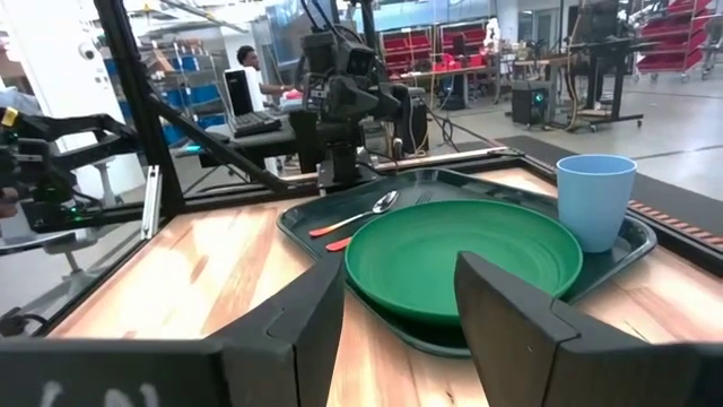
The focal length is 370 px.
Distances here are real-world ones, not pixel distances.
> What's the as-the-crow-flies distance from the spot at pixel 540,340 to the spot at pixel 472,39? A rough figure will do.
~562 centimeters
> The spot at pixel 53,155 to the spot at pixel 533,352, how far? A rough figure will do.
~91 centimeters
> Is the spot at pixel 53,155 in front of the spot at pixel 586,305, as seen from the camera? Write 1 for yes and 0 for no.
0
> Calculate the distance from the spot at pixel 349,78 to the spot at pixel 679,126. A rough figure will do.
~502 centimeters
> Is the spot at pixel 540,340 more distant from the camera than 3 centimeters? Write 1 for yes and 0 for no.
1
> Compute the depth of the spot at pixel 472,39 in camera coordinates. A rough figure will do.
~497 centimeters
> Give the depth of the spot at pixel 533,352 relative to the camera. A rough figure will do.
~6 centimeters
